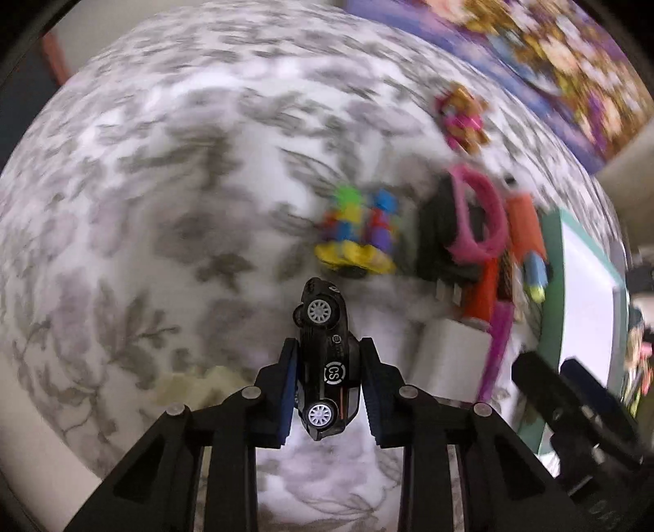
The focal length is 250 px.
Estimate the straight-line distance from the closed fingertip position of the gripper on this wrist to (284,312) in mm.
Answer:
30

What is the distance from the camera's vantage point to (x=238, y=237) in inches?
5.57

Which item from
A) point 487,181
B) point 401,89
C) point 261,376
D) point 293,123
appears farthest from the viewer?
point 401,89

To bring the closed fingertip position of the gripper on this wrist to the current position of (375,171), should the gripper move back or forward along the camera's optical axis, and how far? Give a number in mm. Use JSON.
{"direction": "forward", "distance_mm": 34}

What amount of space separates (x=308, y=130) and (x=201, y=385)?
186 mm

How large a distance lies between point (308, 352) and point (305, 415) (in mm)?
29

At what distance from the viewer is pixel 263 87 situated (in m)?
0.169

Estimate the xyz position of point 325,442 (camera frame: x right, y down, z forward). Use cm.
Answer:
(0.0, 9.4, 12.5)

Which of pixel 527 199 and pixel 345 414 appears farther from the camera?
pixel 527 199

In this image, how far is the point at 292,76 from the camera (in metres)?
0.176

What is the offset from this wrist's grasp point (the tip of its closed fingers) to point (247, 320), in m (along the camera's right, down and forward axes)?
(-0.043, -0.013, 0.003)

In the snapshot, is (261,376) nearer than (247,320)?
Yes

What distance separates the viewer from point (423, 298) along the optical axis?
0.496 ft

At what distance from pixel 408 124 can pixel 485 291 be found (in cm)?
15.4

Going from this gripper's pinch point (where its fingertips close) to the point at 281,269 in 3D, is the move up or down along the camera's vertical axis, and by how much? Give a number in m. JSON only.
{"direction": "up", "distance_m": 0.042}

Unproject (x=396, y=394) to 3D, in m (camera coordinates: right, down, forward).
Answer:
(0.025, 0.040, 0.079)

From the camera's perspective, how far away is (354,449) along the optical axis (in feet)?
0.415

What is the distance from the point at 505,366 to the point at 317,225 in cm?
17.7

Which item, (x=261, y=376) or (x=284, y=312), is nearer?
(x=261, y=376)

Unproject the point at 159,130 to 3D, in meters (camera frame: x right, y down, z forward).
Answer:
(-0.139, -0.127, 0.148)

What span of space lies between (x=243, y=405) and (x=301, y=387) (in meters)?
0.041

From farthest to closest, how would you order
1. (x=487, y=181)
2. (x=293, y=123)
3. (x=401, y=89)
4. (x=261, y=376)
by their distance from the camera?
(x=401, y=89) > (x=293, y=123) > (x=487, y=181) > (x=261, y=376)

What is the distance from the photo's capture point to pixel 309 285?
11.6 centimetres

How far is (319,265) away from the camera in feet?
0.477

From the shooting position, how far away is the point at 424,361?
13.2cm

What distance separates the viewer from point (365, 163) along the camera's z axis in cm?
16.5

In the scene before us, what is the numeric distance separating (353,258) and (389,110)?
6.39 inches
